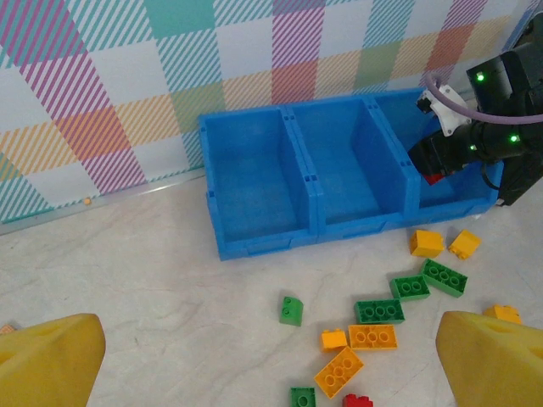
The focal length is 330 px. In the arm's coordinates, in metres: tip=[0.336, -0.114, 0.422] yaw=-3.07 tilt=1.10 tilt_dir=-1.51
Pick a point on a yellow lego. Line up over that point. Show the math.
Yellow lego: pixel (345, 365)
Going straight down, the gripper lands: below the picture
Error right in the picture: about 0.109 m
Error up in the picture: about 0.066 m
Picture right, in the arm's axes = (cos(yaw), sin(yaw)) = (cos(-3.07), sin(-3.07)) = (-0.997, -0.072)
Picture up, in the arm's axes = (-sin(yaw), cos(yaw)) = (0.072, -0.997)
Move = error right * picture right + error up * picture up = 0.109 * (-0.997, -0.072) + 0.066 * (0.072, -0.997) = (-0.104, -0.074) m
Target = tip + move = (0.336, -0.114) + (-0.104, -0.074) = (0.232, -0.188) m
Length of the move = sqrt((-0.104)^2 + (-0.074)^2) = 0.128 m
Lined up before moving (within 0.02 m)? 0.128 >= 0.02, so no
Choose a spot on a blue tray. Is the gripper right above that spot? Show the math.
Blue tray: pixel (308, 173)
Going straight down, the gripper lands: below the picture
Error right in the picture: about 0.067 m
Error up in the picture: about 0.312 m
Picture right, in the arm's axes = (cos(yaw), sin(yaw)) = (cos(-3.07), sin(-3.07)) = (-0.997, -0.072)
Picture up, in the arm's axes = (-sin(yaw), cos(yaw)) = (0.072, -0.997)
Move = error right * picture right + error up * picture up = 0.067 * (-0.997, -0.072) + 0.312 * (0.072, -0.997) = (-0.044, -0.316) m
Target = tip + move = (0.336, -0.114) + (-0.044, -0.316) = (0.292, -0.430) m
Length of the move = sqrt((-0.044)^2 + (-0.316)^2) = 0.319 m
Lined up (within 0.02 m)? 0.319 >= 0.02, so no
